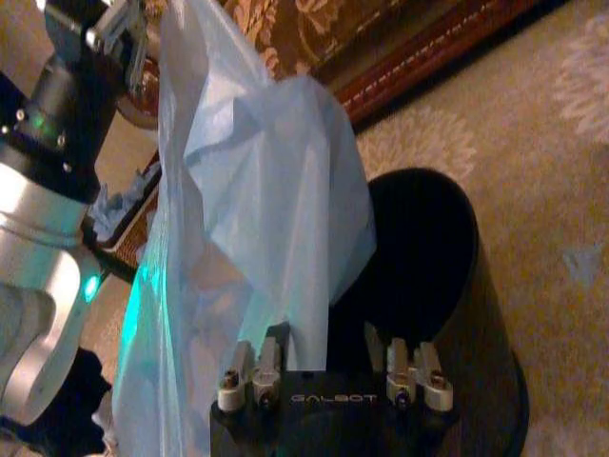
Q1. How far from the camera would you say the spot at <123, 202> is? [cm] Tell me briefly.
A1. The camera depth at the spot at <123, 202> is 145.2 cm.

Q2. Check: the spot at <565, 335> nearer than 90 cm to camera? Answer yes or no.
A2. yes

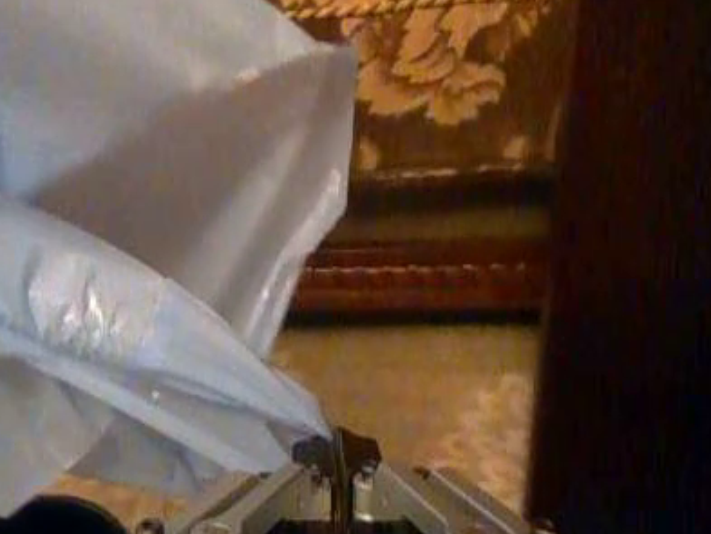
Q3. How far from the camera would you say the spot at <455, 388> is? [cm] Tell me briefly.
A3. The camera depth at the spot at <455, 388> is 93.7 cm.

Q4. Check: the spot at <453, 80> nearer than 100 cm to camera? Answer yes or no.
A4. yes

